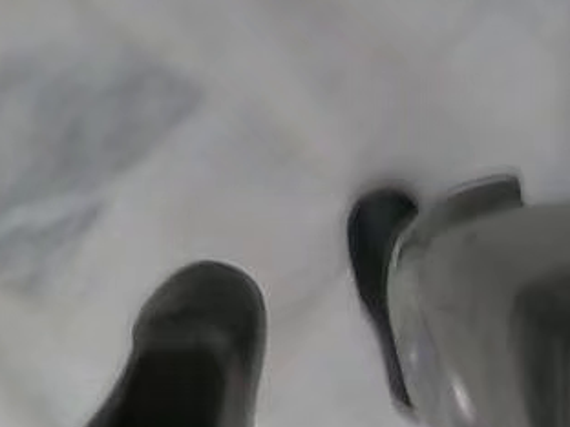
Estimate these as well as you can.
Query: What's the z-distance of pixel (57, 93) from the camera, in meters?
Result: 0.615 m
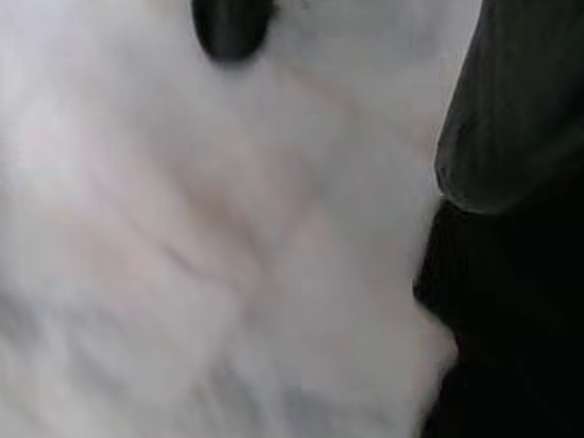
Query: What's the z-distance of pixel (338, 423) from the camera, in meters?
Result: 0.689 m
